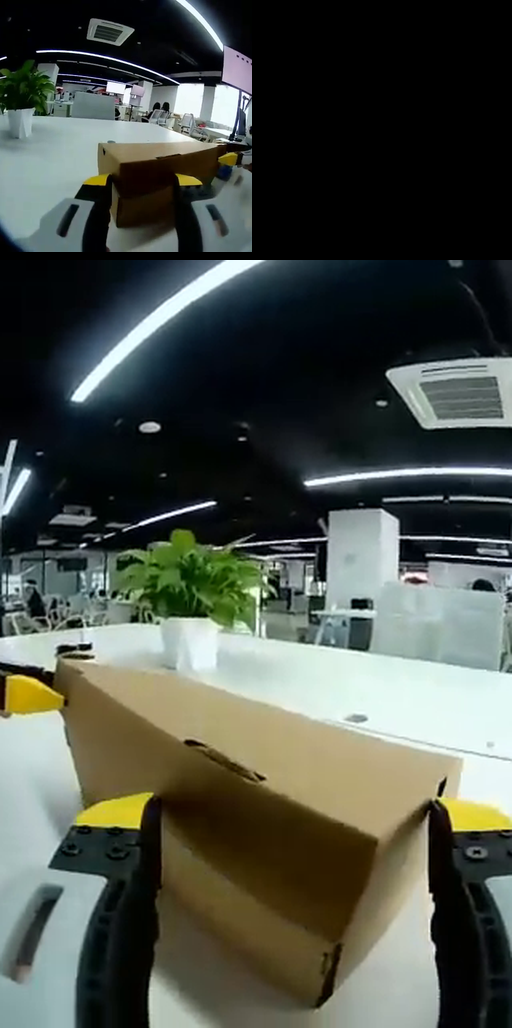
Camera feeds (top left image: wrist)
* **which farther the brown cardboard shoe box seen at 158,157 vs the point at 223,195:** The point at 223,195.
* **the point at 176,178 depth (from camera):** 0.1 m.
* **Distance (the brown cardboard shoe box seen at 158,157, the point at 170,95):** 5.9 m.
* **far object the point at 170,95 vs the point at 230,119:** The point at 170,95.
